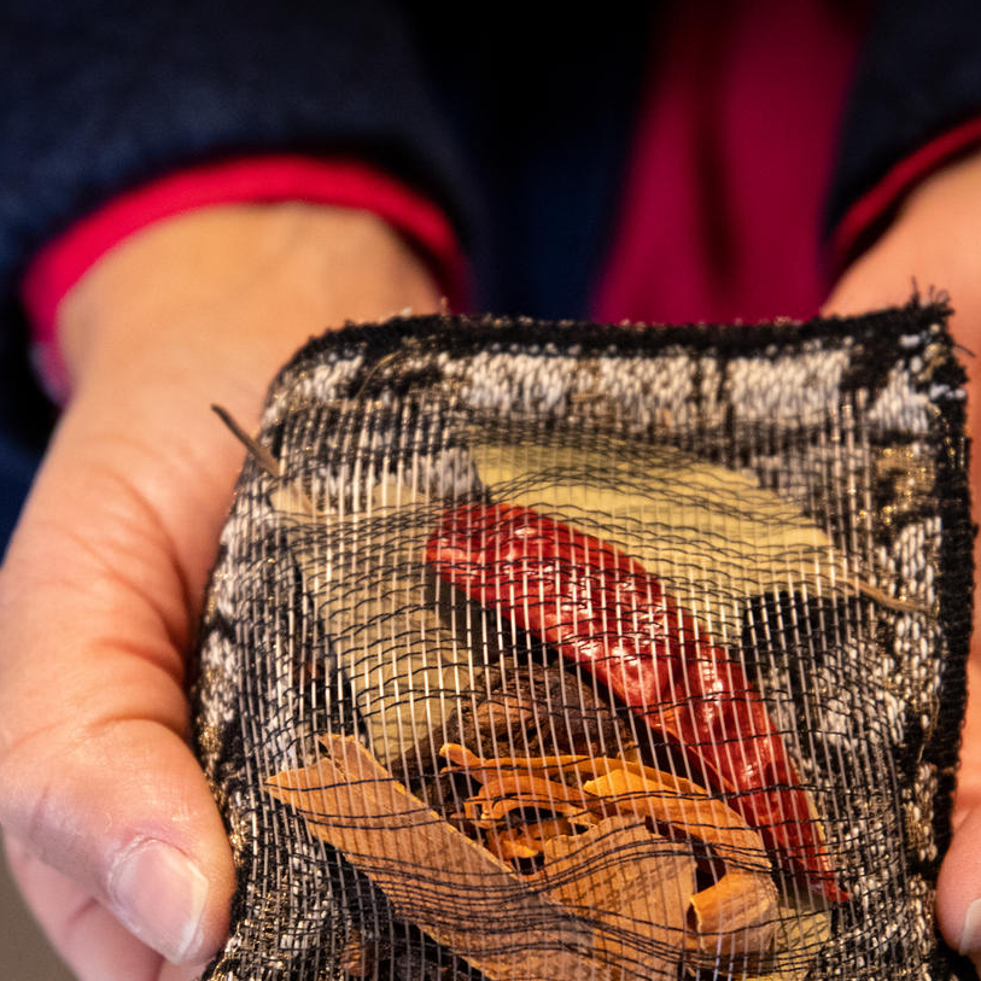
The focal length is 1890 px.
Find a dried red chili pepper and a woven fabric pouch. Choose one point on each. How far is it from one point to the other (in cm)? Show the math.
Dried red chili pepper: at (636, 659), depth ≈ 24.1 cm
Woven fabric pouch: at (585, 768), depth ≈ 23.5 cm
Offset in the image plane ≈ 1.5 cm
Depth offset = 24.1 - 23.5 = 0.6 cm
Distance = sqrt(offset in the image plane^2 + depth offset^2) = sqrt(1.5^2 + 0.6^2) = 1.6 cm
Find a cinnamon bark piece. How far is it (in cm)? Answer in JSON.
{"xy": [450, 881], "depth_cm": 23.2}
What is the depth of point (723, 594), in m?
0.250
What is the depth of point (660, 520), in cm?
25.4
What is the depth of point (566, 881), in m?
0.230
